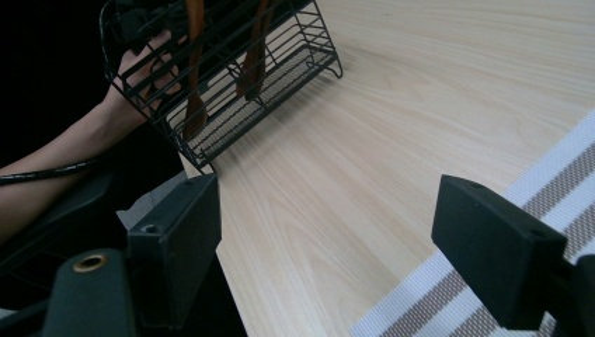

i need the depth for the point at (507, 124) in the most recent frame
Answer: Estimated at 226mm.
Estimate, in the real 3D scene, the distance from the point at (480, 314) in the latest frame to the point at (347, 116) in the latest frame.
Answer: Straight line: 207mm.
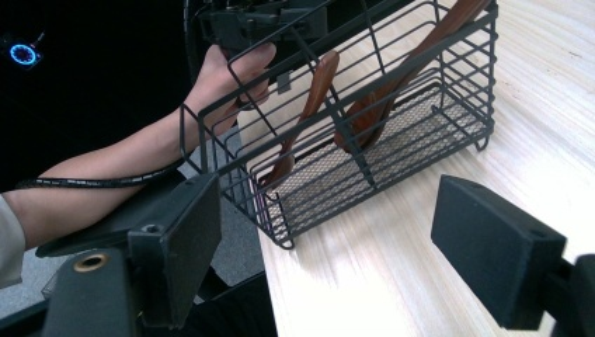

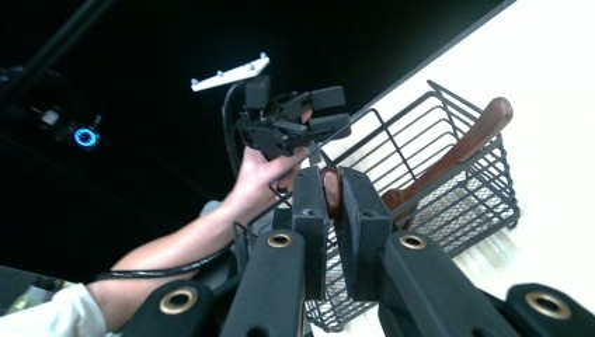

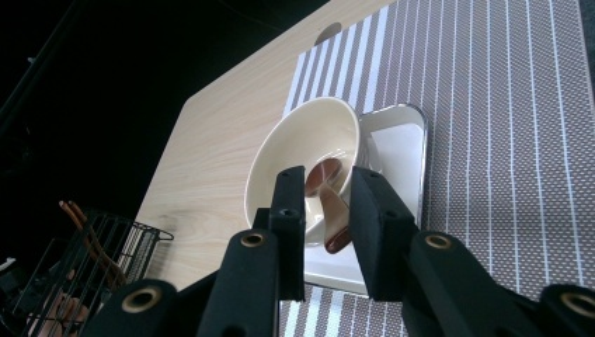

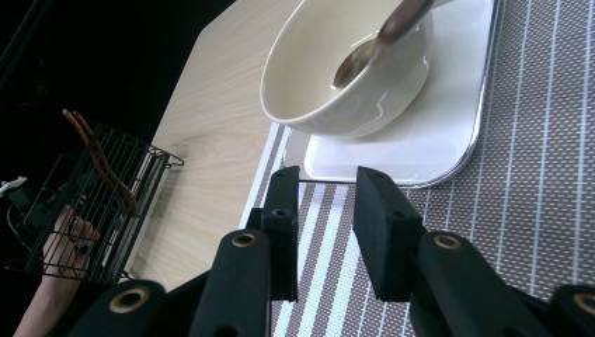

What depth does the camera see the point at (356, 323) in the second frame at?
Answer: I'd say 228mm.
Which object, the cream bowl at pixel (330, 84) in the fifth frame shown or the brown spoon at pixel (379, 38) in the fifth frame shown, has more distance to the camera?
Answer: Farther: the cream bowl
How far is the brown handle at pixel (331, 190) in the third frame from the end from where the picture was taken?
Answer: Depth: 105mm.
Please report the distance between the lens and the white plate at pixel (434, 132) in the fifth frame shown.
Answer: Estimated at 184mm.
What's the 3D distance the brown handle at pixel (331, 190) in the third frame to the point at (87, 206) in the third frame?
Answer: I'd say 1153mm.
